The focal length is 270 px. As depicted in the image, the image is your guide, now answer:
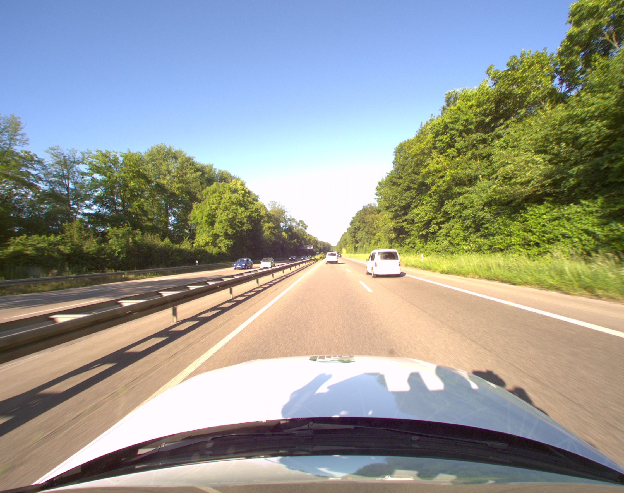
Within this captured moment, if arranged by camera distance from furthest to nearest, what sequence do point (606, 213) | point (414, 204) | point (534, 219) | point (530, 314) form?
1. point (414, 204)
2. point (534, 219)
3. point (606, 213)
4. point (530, 314)

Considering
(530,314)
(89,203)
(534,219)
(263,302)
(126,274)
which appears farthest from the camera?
(89,203)

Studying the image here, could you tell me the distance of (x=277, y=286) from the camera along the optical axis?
13.4 meters

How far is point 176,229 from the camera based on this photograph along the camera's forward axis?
66118mm

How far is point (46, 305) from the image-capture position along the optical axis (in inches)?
460

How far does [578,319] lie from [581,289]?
4.06m

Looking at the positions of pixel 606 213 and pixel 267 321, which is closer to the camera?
pixel 267 321

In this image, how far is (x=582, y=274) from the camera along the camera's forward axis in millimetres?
8657

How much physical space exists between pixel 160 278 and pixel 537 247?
27.7 meters

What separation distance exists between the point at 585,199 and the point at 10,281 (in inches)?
1162

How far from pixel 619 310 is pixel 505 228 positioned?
38.5ft

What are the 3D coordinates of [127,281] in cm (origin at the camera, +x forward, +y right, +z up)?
(2178, -1419, -274)

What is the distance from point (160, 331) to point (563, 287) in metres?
12.6

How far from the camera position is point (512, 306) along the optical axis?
7.17m

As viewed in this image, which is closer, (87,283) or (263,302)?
(263,302)

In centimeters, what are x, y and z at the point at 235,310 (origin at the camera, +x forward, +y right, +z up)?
(777, -213, -180)

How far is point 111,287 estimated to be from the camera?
59.5 ft

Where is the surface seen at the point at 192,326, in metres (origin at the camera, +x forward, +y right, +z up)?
(6.43, -2.76, -1.83)

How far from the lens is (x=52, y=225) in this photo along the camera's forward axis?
1359 inches

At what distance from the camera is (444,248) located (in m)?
26.7

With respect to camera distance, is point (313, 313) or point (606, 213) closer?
point (313, 313)

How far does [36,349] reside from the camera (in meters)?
3.59

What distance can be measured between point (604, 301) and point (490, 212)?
1250cm
